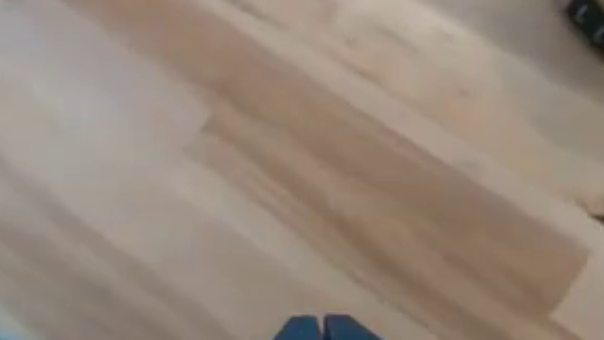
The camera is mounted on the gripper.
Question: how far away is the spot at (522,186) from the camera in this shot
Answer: Around 29.6 centimetres.

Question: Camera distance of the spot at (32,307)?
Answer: It's roughly 29.4 centimetres from the lens.

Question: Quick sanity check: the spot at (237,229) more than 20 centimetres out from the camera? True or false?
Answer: true

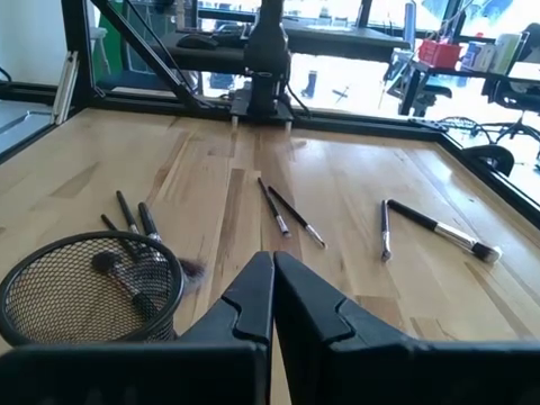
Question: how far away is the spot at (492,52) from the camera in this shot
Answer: Around 217.8 centimetres.

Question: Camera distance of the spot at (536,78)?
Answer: It's roughly 221.9 centimetres from the lens.

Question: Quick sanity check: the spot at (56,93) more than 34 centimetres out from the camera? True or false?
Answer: true

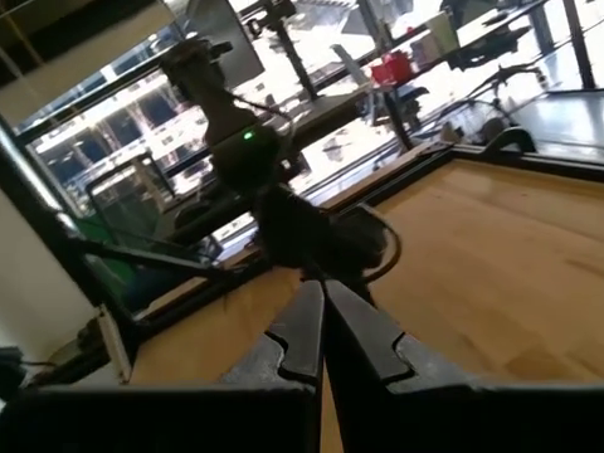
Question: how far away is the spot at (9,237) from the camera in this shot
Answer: Around 286.5 centimetres.

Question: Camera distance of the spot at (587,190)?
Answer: It's roughly 52.7 centimetres from the lens.

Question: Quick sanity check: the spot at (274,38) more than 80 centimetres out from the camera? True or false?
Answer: true

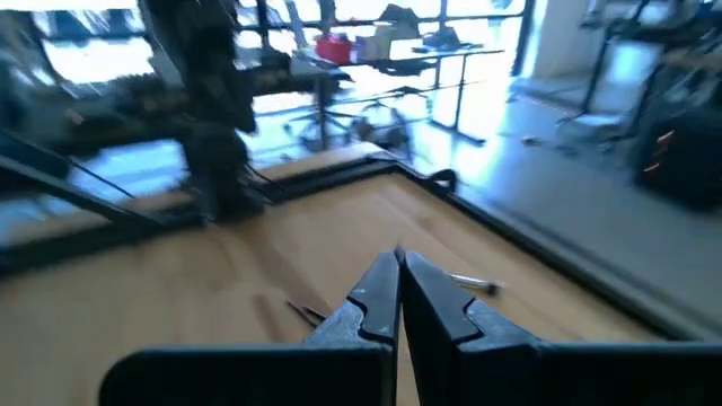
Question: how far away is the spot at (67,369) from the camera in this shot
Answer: Around 40.6 centimetres.

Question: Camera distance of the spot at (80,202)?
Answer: It's roughly 54.3 centimetres from the lens.

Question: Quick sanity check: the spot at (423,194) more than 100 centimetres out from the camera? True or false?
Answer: false

